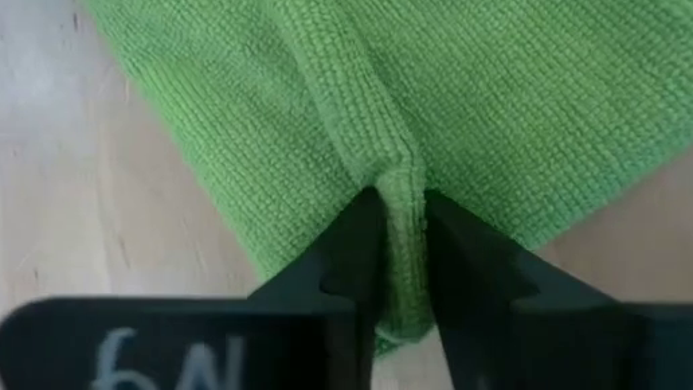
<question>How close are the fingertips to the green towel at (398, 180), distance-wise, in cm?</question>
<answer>1.4 cm.</answer>
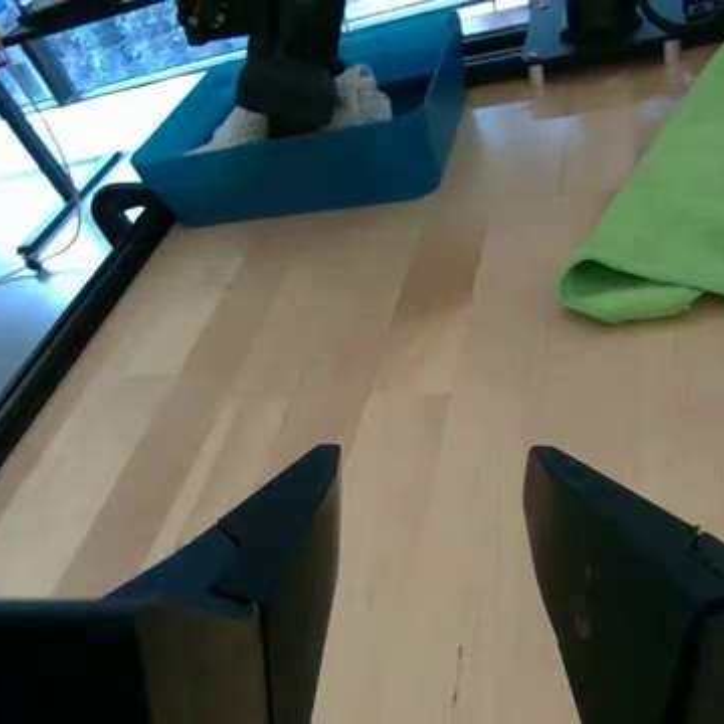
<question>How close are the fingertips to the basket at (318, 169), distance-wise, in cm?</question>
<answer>41.1 cm.</answer>
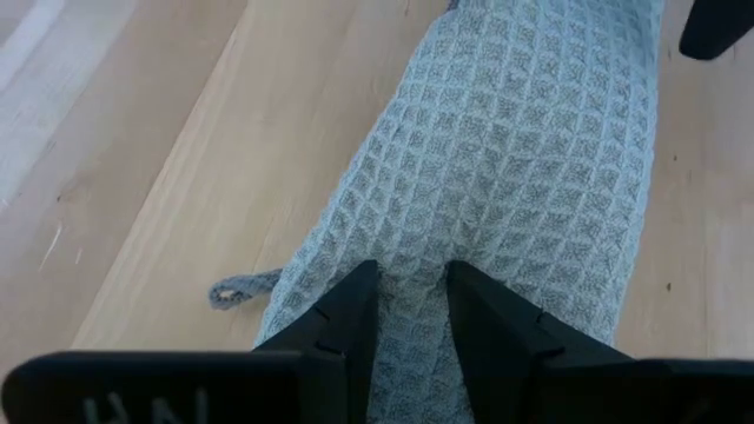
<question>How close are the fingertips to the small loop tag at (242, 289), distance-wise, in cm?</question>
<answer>5.2 cm.</answer>
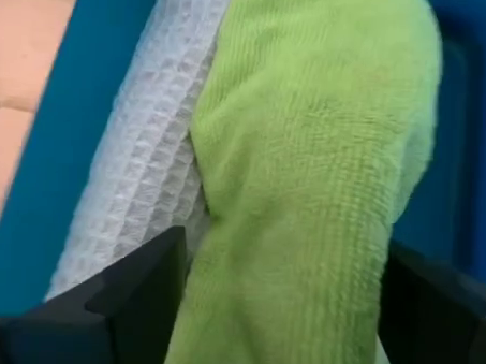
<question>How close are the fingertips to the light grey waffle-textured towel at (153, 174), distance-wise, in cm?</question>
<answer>4.5 cm.</answer>
